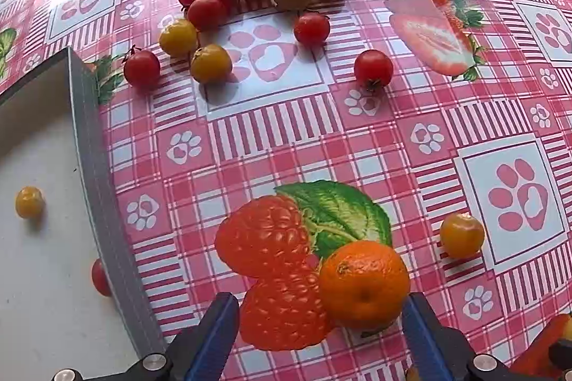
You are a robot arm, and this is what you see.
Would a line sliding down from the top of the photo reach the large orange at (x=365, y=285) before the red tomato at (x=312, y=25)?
No.

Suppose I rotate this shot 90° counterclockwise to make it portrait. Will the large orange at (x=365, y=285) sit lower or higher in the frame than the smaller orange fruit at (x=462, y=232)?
Lower.

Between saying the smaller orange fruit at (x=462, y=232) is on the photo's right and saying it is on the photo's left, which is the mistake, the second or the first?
The second.

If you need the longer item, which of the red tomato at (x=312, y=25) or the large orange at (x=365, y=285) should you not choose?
The red tomato.

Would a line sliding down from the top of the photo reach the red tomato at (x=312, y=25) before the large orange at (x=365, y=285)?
Yes.

